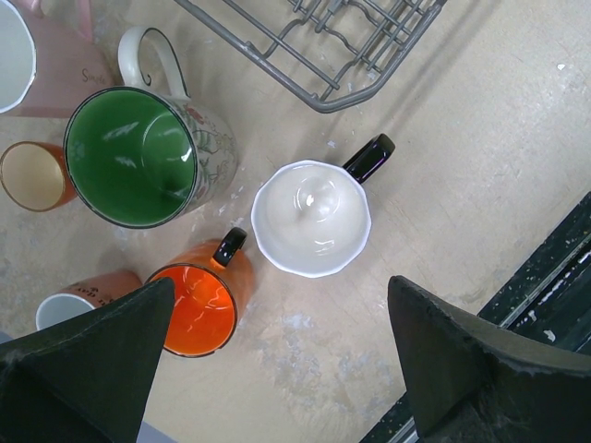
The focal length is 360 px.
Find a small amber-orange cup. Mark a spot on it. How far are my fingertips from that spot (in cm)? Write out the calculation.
Where the fingertips would meet: at (280, 285), depth ≈ 14.8 cm
Small amber-orange cup: at (32, 176), depth ≈ 33.3 cm
Forward = object depth - fingertip depth = 33.3 - 14.8 = 18.5 cm
Right of the fingertips ≈ -24.3 cm
Down from the fingertips ≈ -7.0 cm
Total distance = √(forward² + right² + down²) = √(18.5² + (-24.3)² + (-7.0)²) = 31.3 cm
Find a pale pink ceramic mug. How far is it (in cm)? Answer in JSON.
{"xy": [55, 73], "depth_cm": 26.4}
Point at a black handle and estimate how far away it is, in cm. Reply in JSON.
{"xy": [229, 247], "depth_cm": 30.3}
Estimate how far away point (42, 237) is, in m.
0.402
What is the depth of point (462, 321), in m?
0.094
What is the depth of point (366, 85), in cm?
33.2
